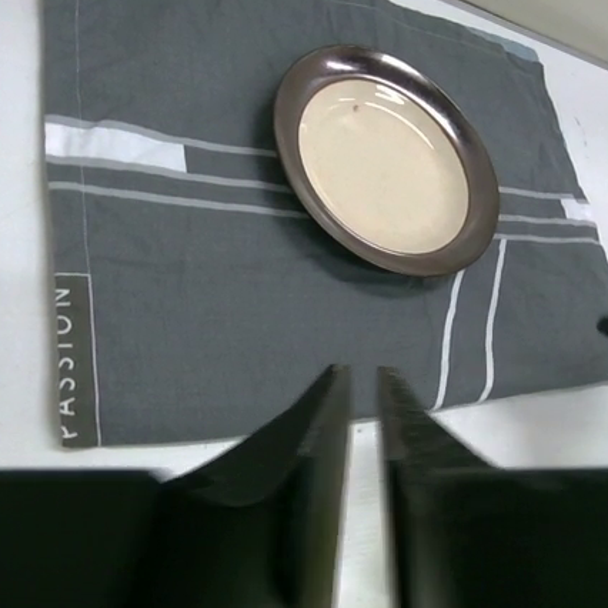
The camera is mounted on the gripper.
Q: Tell me whether the plate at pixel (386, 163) sits left of the fingers. Yes or no?
A: No
Q: Say the depth of the plate. I need it in m.
A: 0.493 meters
